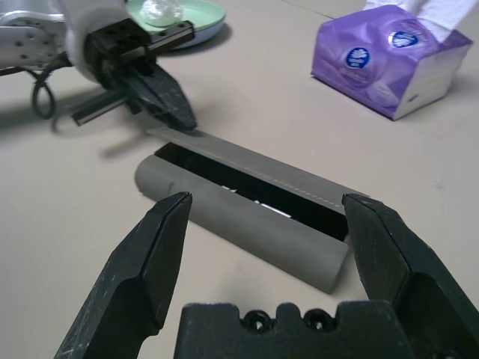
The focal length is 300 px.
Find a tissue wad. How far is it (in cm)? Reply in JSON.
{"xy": [376, 54], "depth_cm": 27.7}
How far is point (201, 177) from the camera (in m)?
0.20
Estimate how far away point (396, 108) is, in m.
0.28
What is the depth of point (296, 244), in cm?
16.8
